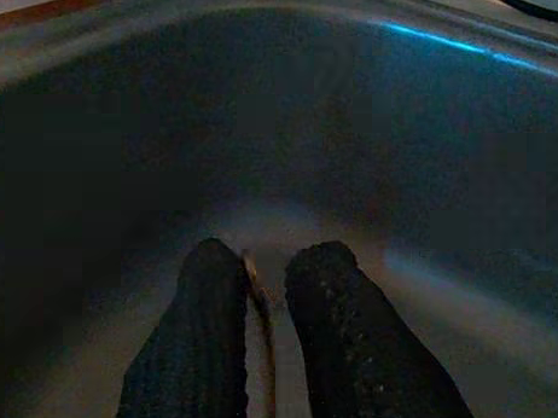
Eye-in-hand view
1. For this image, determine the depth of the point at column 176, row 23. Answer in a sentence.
The point at column 176, row 23 sits 23.2 centimeters from the camera.
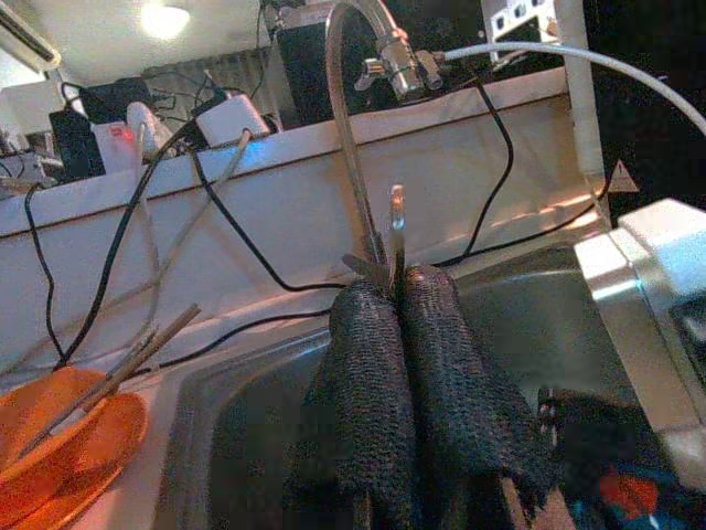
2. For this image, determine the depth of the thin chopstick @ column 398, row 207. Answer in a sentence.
The thin chopstick @ column 398, row 207 sits 10.8 centimeters from the camera.
